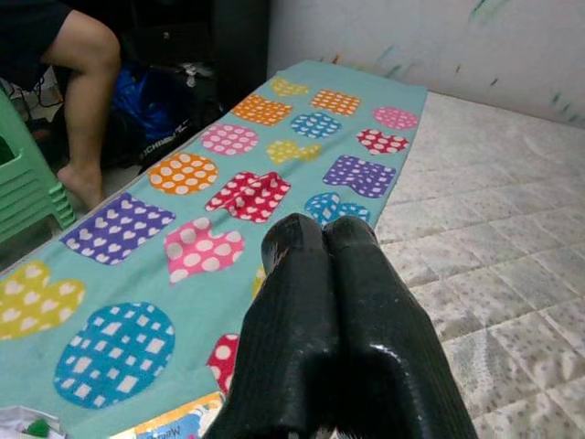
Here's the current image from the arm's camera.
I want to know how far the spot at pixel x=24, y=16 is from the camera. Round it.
I'd estimate 82 centimetres.
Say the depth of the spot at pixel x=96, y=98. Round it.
I'd estimate 97 centimetres.
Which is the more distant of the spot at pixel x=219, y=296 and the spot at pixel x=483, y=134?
It's the spot at pixel x=483, y=134.
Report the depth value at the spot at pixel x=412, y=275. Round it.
It's 58 centimetres away.
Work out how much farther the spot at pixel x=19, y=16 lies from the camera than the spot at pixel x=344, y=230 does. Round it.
It's 73 centimetres farther away.
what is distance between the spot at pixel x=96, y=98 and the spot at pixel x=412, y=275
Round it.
About 89 centimetres, straight-line.
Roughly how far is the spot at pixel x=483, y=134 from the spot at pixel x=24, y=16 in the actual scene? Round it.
About 115 centimetres apart.
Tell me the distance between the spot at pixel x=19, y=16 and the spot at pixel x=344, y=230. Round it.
105 centimetres or so.
